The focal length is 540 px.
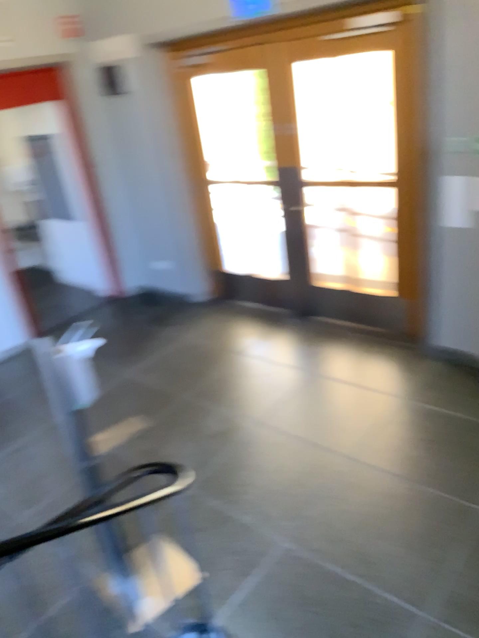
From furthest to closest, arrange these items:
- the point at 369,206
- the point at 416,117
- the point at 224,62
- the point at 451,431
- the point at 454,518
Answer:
the point at 224,62, the point at 369,206, the point at 416,117, the point at 451,431, the point at 454,518

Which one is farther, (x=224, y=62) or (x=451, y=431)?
(x=224, y=62)

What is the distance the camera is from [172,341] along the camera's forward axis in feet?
15.8

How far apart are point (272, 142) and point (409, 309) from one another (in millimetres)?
1695

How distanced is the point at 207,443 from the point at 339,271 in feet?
6.08

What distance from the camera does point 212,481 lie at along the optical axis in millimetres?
3113

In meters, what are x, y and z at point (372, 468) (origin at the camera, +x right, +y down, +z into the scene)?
(0.74, 0.87, 2.99)

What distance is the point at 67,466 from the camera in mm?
3357

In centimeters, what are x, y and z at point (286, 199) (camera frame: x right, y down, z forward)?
(40, -93, 442)

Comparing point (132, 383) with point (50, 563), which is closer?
point (50, 563)

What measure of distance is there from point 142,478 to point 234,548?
31.5 inches

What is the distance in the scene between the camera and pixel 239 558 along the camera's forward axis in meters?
2.59

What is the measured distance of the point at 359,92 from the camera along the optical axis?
12.0 feet

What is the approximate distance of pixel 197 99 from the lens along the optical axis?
4.61 meters

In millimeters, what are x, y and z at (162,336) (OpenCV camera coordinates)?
(-702, 225, 4938)

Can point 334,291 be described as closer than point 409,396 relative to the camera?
No

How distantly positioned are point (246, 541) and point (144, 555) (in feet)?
1.71

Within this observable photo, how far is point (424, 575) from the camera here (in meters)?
2.36

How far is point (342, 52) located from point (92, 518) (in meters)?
3.31

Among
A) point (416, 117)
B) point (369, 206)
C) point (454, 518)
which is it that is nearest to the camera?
point (454, 518)

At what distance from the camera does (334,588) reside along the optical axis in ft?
7.79

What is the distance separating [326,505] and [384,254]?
2.04 m

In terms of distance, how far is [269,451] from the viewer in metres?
3.26
